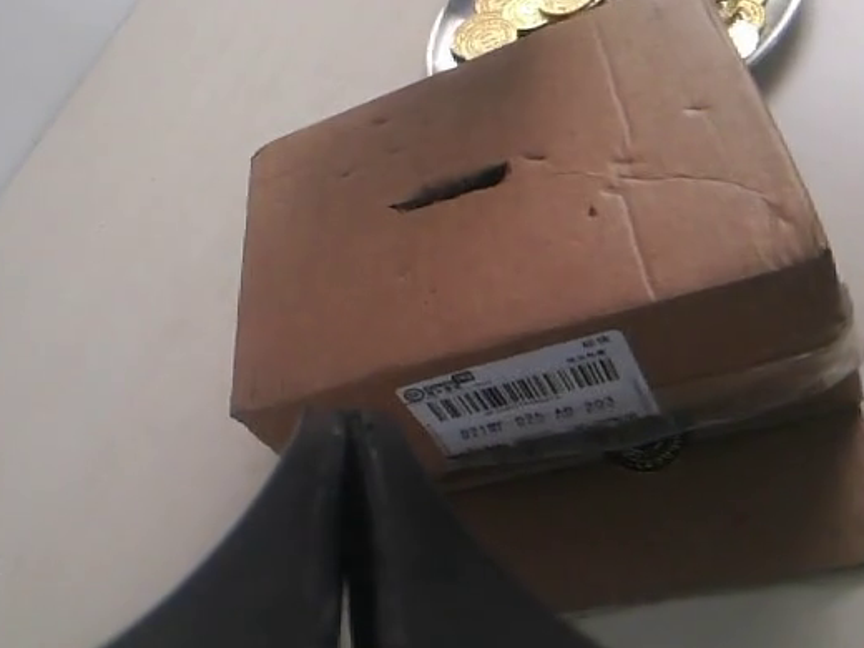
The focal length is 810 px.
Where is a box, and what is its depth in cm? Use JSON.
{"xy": [567, 226], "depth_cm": 26.5}
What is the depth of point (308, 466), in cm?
9.6
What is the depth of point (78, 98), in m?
0.72
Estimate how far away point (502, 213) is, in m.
0.28
